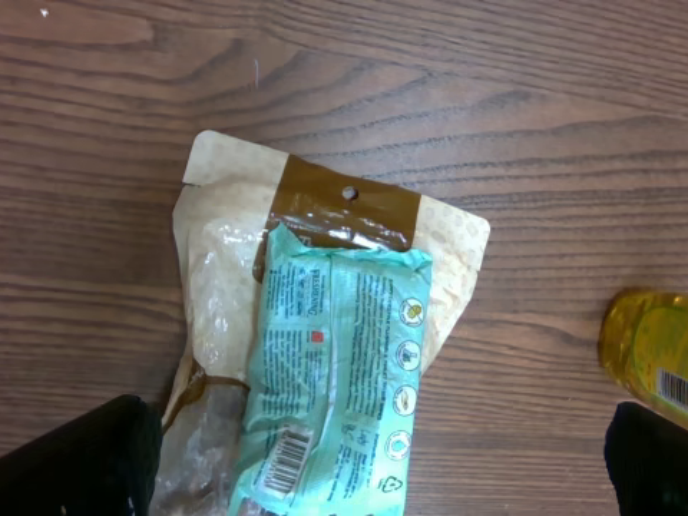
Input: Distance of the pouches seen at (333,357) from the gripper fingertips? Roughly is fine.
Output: Looks like 11 centimetres.
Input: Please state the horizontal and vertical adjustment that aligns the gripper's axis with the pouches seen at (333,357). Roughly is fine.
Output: Move 2 centimetres left and 5 centimetres down.
